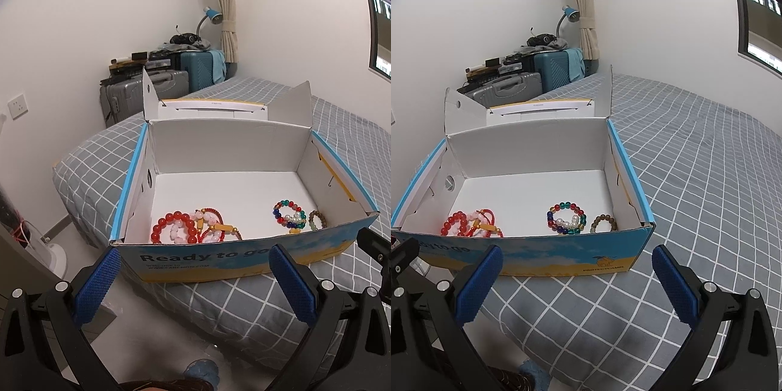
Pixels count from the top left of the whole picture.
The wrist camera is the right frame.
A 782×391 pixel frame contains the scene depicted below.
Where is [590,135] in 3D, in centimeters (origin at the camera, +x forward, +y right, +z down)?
(33.3, 0.7, -11.2)

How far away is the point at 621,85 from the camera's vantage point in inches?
37.52

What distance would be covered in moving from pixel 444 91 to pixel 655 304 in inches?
46.81

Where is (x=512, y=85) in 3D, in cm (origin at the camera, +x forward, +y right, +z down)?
(77.9, -37.9, -57.0)

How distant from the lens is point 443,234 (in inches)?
10.26

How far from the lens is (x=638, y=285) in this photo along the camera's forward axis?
0.23m

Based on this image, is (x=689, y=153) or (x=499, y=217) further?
(x=689, y=153)

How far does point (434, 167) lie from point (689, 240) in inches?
18.35

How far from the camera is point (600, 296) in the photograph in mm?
216

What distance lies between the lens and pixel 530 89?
0.87 metres

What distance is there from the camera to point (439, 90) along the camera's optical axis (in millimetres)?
625

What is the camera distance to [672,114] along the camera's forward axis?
73.2 centimetres

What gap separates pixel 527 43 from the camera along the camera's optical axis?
845mm

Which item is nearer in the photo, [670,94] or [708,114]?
[708,114]

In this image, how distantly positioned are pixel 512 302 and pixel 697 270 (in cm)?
27.2

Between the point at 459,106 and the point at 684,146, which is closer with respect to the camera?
the point at 459,106

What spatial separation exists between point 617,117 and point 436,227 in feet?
2.18
